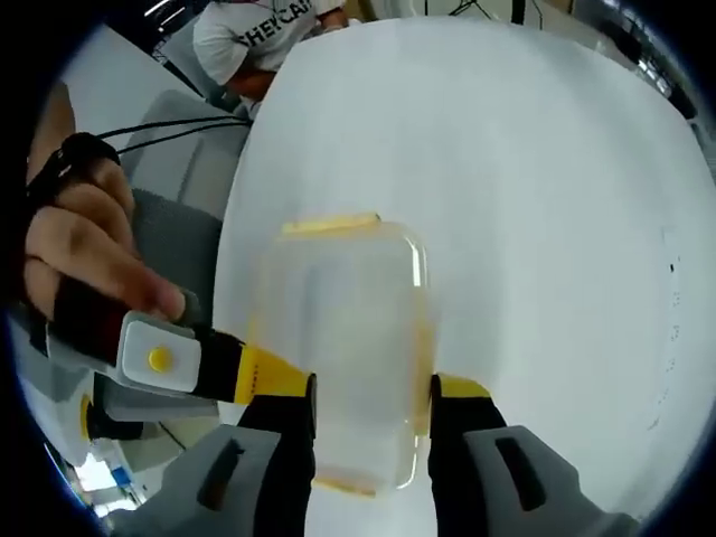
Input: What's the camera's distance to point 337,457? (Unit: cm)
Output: It's roughly 18.2 cm from the lens.
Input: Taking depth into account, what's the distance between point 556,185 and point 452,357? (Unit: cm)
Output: Estimated: 18.8 cm.
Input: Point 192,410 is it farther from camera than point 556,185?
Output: yes
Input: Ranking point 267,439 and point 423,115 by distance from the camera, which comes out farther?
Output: Point 423,115, I'd say.
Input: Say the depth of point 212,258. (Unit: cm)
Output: Approximately 28.2 cm.
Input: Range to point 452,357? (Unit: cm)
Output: The camera is 17.1 cm from point 452,357.
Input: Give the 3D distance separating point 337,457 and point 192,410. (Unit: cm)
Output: roughly 20.1 cm
